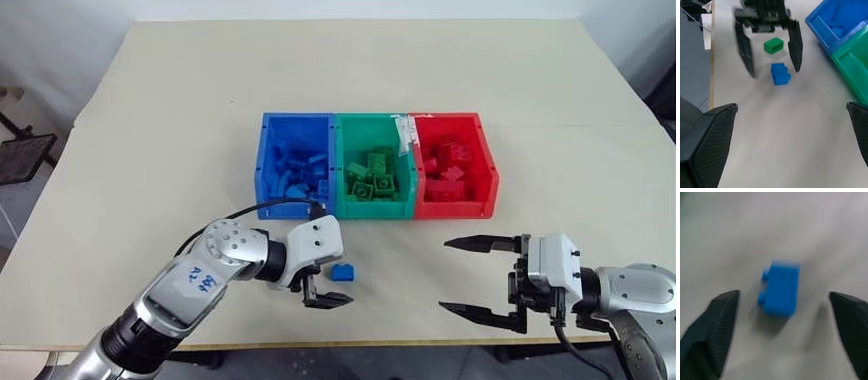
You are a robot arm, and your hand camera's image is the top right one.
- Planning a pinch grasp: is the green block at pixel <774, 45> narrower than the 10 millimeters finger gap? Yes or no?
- no
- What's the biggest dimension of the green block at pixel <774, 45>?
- approximately 37 millimeters
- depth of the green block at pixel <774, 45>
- approximately 276 millimeters
